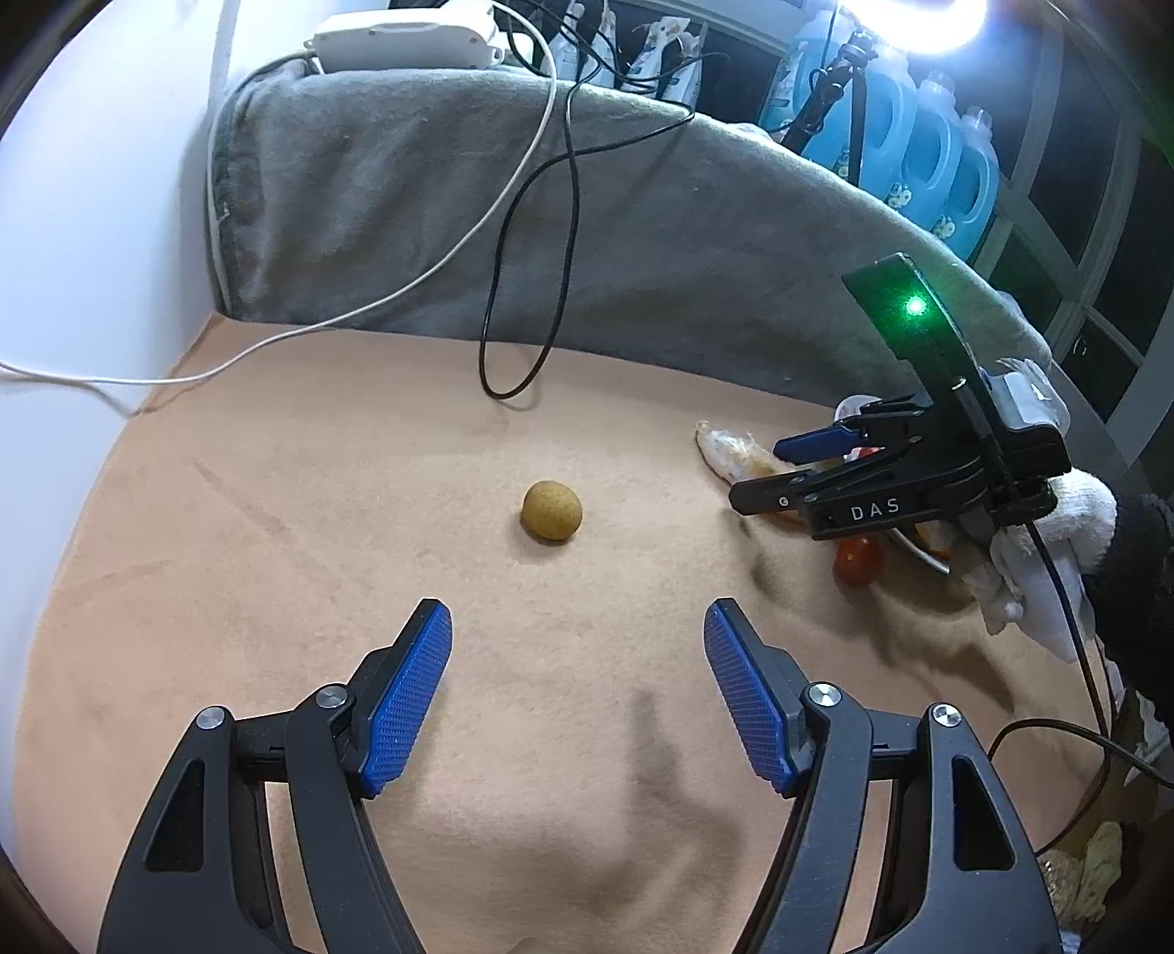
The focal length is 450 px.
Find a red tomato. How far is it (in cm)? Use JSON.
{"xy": [858, 564], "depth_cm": 21.4}
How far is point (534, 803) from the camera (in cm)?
12.4
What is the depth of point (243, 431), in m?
0.198
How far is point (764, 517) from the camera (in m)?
0.245
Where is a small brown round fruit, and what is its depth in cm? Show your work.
Position in the image: (552, 511)
Opposite edges: (523, 501), (581, 521)
Apparent size = √((581 - 523)² + (521 - 501)²) = 61 px
Real size ≈ 2.7 cm
Distance = focal length · real size / apparent size = 450 · 2.7 / 61 = 19.9 cm
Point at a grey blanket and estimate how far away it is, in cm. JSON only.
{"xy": [715, 253], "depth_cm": 26.0}
